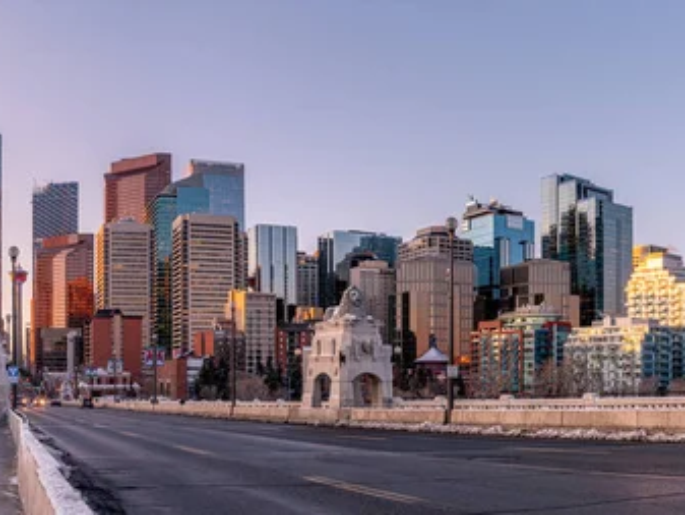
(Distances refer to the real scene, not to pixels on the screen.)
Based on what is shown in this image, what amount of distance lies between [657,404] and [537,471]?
3073 centimetres

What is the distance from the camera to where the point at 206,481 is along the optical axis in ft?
61.2

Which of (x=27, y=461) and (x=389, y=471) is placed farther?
(x=389, y=471)

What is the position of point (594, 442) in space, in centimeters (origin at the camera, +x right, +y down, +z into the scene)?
(623, 457, 2648)

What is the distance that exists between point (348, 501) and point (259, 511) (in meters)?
1.33

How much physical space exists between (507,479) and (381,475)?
2.50 metres

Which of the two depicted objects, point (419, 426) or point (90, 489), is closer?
point (90, 489)

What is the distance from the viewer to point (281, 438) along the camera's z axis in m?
34.4

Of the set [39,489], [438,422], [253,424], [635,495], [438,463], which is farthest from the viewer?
[253,424]

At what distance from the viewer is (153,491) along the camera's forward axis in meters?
17.2

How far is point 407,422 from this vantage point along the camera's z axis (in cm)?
4008

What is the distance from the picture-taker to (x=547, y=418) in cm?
3119

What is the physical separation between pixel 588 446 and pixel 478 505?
1180 cm

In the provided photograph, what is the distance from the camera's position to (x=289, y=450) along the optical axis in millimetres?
26866

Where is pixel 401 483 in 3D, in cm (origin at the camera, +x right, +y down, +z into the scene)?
(92, 353, 1681)

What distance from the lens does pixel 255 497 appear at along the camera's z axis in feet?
51.0

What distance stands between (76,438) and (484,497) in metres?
25.7

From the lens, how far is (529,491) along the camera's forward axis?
15.0 meters

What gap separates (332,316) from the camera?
5425 cm

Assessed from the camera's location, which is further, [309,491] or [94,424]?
[94,424]

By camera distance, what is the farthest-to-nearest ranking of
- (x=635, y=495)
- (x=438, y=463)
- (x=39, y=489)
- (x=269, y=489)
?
(x=438, y=463) → (x=269, y=489) → (x=635, y=495) → (x=39, y=489)

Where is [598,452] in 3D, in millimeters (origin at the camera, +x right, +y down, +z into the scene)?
(5281, 4026, 22099)

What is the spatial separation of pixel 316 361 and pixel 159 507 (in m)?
39.4
